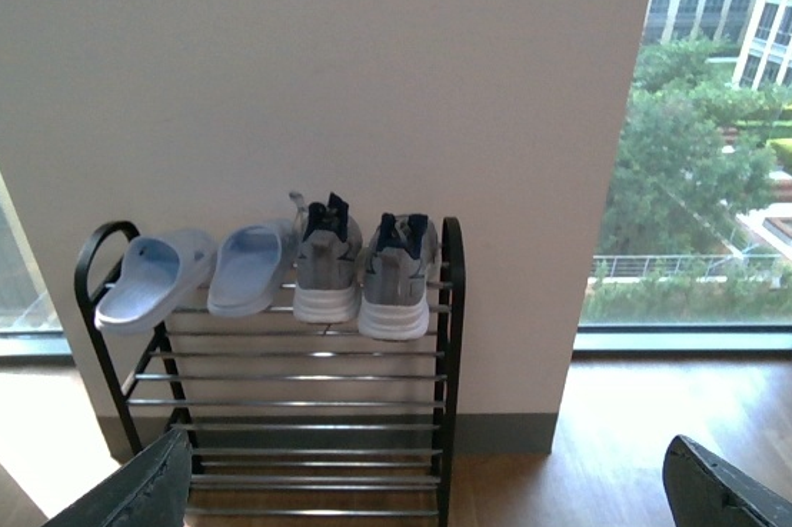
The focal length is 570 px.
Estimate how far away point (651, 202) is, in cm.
116.5
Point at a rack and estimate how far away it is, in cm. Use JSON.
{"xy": [335, 397], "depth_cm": 101.3}
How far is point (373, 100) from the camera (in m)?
0.707
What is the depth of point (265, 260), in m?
0.695
